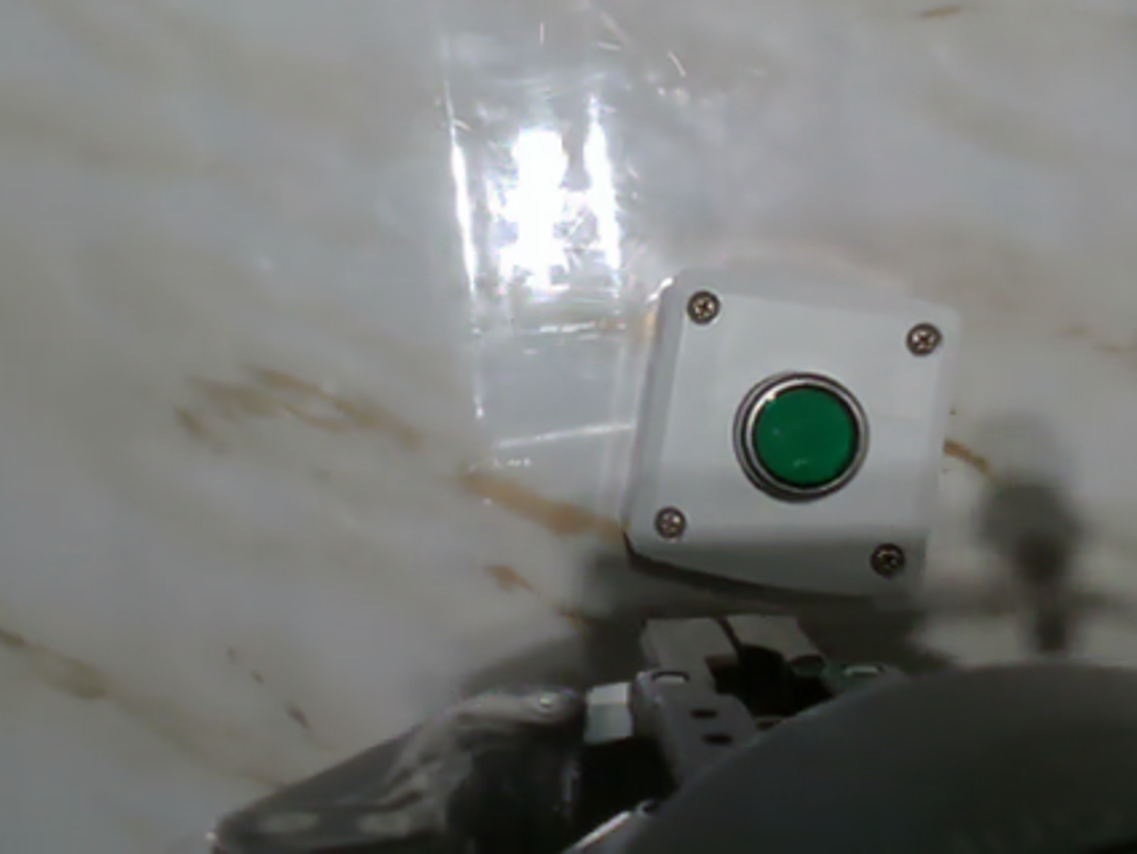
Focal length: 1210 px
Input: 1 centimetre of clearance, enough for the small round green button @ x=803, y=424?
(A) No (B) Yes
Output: (A) No
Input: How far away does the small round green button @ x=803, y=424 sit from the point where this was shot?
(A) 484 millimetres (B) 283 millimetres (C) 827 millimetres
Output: (B) 283 millimetres
